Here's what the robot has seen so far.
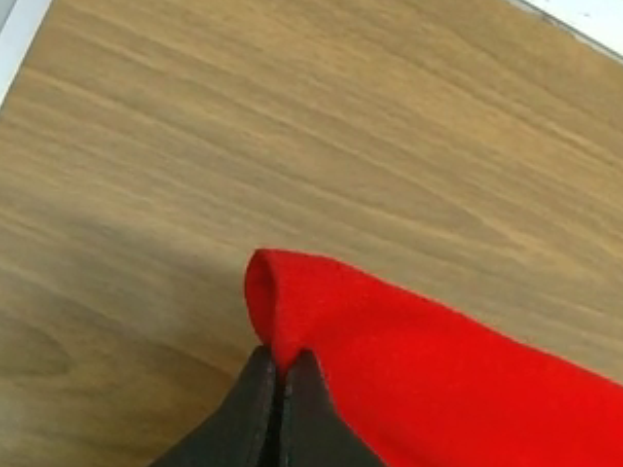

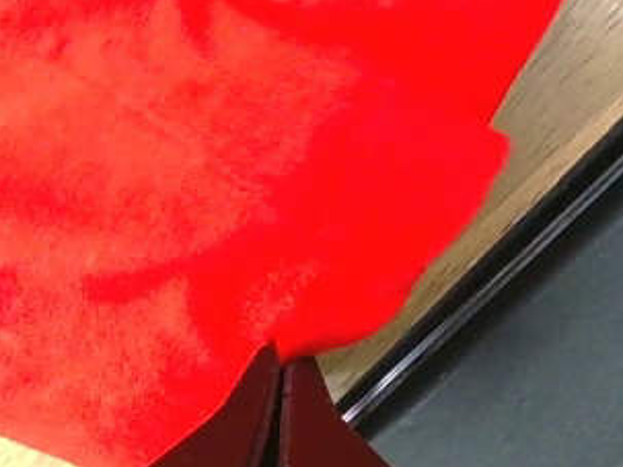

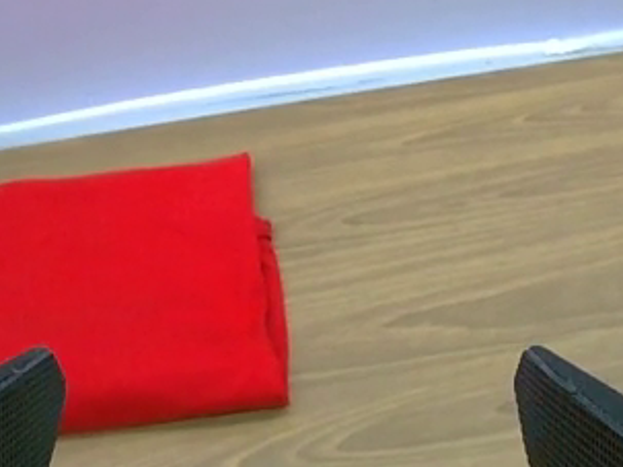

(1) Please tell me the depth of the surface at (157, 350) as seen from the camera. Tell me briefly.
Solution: The camera is 0.477 m from the surface at (157, 350).
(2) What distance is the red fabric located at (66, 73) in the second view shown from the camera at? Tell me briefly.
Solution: Looks like 0.135 m.
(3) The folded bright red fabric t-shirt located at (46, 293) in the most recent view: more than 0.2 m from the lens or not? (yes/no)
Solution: Yes.
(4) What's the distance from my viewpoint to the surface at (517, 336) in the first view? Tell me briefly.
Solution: Approximately 0.245 m.
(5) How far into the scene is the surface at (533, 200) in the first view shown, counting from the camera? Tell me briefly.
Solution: It's about 0.255 m away.
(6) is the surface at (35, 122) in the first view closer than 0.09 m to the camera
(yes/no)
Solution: No.
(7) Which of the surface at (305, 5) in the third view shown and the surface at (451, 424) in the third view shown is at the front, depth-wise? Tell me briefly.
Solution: The surface at (451, 424) in the third view shown is nearer.
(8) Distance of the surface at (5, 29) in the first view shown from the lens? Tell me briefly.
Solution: Its depth is about 0.235 m.
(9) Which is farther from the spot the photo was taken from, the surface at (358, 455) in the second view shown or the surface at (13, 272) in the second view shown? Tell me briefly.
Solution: It would be the surface at (13, 272) in the second view shown.
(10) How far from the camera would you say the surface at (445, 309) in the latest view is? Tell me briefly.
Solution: Roughly 0.513 m from the viewpoint.
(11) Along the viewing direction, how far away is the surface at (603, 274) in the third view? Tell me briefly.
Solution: Roughly 0.523 m.
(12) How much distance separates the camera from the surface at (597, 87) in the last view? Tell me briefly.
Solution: I'd estimate 0.653 m.
